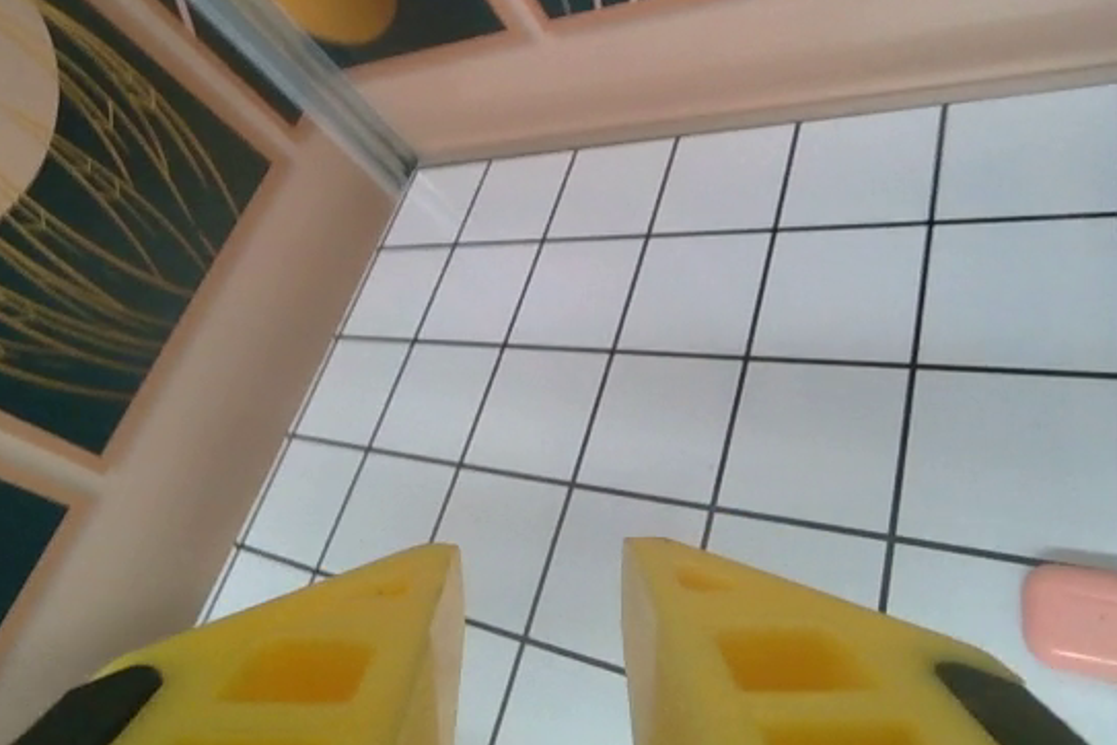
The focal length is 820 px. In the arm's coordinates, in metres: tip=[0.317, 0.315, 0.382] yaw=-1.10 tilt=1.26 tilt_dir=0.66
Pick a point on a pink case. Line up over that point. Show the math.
Pink case: pixel (1107, 624)
Where the gripper would land: below the picture
Error right in the picture: about 0.071 m
Error up in the picture: about 0.083 m
Picture right, in the arm's axes = (cos(yaw), sin(yaw)) = (cos(-1.10), sin(-1.10)) = (0.454, -0.891)
Picture up, in the arm's axes = (-sin(yaw), cos(yaw)) = (0.891, 0.454)
Move = error right * picture right + error up * picture up = 0.071 * (0.454, -0.891) + 0.083 * (0.891, 0.454) = (0.106, -0.026) m
Target = tip + move = (0.317, 0.315) + (0.106, -0.026) = (0.423, 0.289) m
Distance to move = sqrt(0.106^2 + (-0.026)^2) = 0.109 m
Lined up before the move (within 0.02 m)? 0.109 >= 0.02, so no
